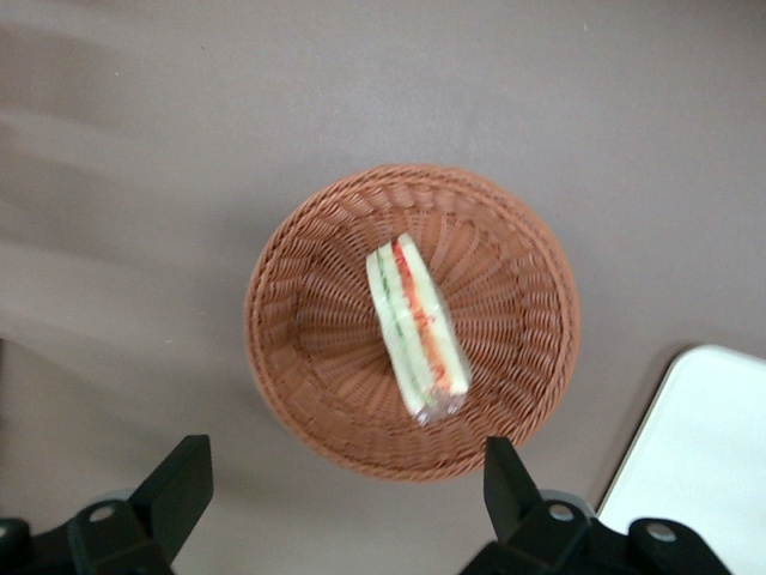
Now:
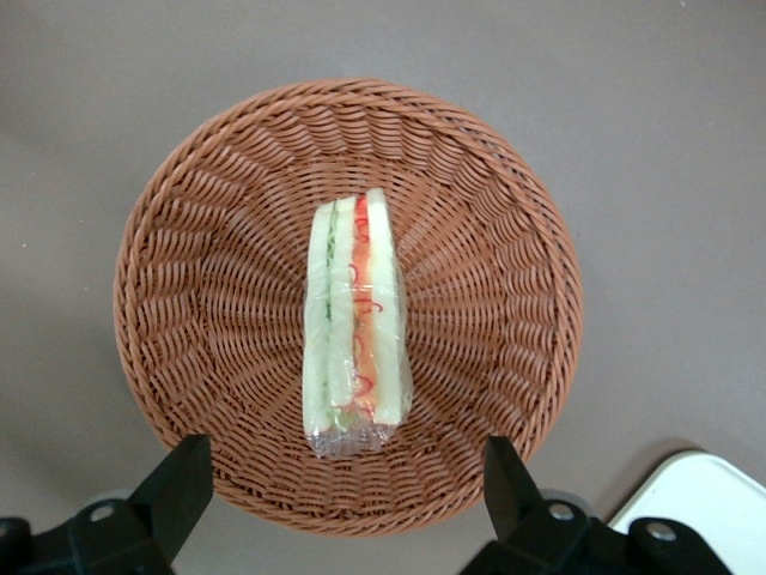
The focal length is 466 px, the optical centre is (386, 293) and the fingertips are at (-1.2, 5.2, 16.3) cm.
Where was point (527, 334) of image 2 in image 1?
[539, 301]
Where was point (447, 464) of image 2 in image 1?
[509, 408]
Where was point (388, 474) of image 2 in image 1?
[468, 428]
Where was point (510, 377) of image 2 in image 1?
[537, 334]
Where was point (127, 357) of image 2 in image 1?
[269, 397]
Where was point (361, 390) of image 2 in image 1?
[437, 377]
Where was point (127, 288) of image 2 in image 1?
[256, 349]
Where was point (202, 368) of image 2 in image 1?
[316, 390]
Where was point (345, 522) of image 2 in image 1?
[448, 468]
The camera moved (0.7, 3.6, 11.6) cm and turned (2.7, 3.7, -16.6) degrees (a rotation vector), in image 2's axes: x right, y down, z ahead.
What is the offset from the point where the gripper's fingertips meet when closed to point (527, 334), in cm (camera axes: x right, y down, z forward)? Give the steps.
Match in image 1: (539, 301)
Lens distortion: small
With the camera's turn undone = (539, 301) rotated by (-2.7, -3.7, 16.6) degrees = (496, 361)
Disparity in x = 496 - 527 = -31 px
Pixels from centre = 496 - 386 = 110 px
Depth = (focal length × move right - pixels from centre × move ahead) / disparity = (466 × 0.7 - 110 × 11.6) / (-31) = (326.2 - 1276) / (-31) = -949.8 / (-31) = 30.6 cm
Right of the camera = (x - centre x) × depth / focal length = (527 - 386) × 30.6 / 466 = 9.3 cm
Down from the camera = (y - centre y) × depth / focal length = (334 - 293) × 30.6 / 466 = 2.7 cm
From the fingertips = (right, down, depth) - fingertips = (9.3, 2.7, 30.6) - (-1.2, 5.2, 16.3) = (10.5, -2.5, 14.3) cm
Between the fingers? no
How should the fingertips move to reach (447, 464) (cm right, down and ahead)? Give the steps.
Match in image 1: (509, 408)
Lens distortion: small, but the shift is too small to rely on once the turn is undone
Estimated depth ≈ 32.4 cm
Right of the camera = (x - centre x) × depth / focal length = (447 - 386) × 32.4 / 466 = 4.2 cm
Down from the camera = (y - centre y) × depth / focal length = (464 - 293) × 32.4 / 466 = 11.9 cm
From the fingertips = (right, down, depth) - fingertips = (4.2, 11.9, 32.4) - (-1.2, 5.2, 16.3) = (5.4, 6.7, 16.1) cm
Between the fingers? no
